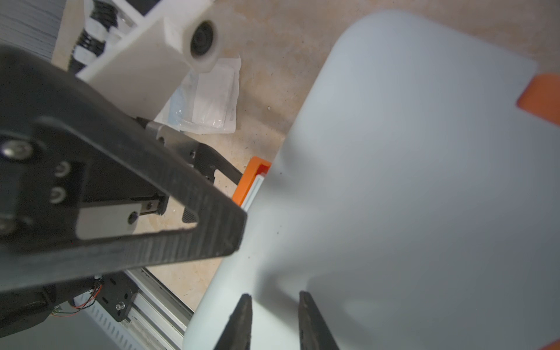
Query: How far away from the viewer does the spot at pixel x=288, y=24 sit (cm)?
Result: around 24.3 centimetres
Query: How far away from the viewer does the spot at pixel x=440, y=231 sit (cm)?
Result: around 7.9 centimetres
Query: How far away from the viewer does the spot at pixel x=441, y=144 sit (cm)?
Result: around 7.9 centimetres
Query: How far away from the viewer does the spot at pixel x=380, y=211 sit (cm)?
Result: around 8.5 centimetres
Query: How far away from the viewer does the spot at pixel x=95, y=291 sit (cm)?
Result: around 35.0 centimetres
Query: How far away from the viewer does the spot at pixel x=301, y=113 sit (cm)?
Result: around 9.6 centimetres
